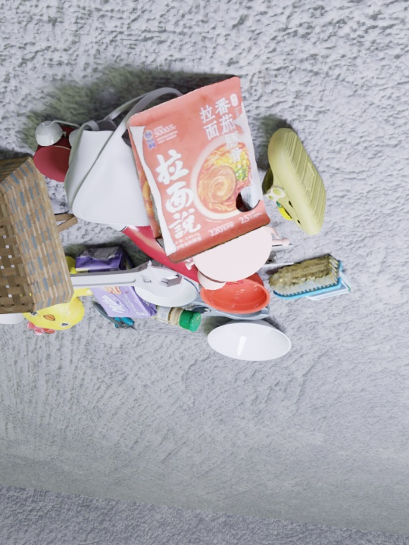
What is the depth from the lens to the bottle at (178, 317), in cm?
139.8
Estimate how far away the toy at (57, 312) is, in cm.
137.7
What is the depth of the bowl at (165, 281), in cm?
128.1
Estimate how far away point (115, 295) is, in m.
1.299
